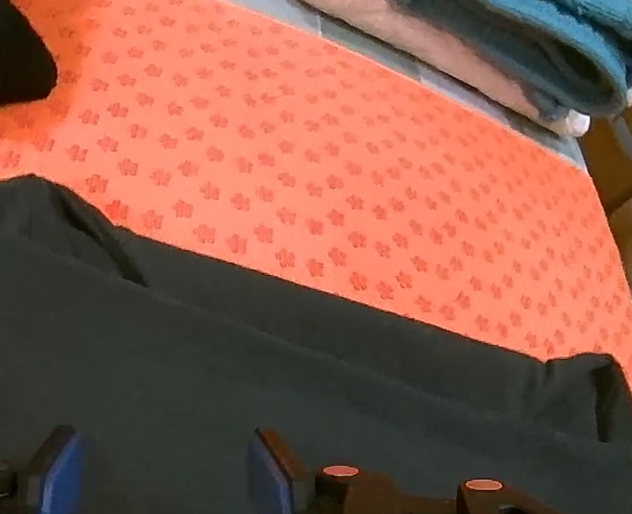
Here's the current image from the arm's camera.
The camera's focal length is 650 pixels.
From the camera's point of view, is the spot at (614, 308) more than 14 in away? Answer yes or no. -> yes
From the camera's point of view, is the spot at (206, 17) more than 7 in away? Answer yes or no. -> yes
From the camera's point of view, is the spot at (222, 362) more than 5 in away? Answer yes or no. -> yes
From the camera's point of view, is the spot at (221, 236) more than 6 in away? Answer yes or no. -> yes
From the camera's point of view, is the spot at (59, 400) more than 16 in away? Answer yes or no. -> no
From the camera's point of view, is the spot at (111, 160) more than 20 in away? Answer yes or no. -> no
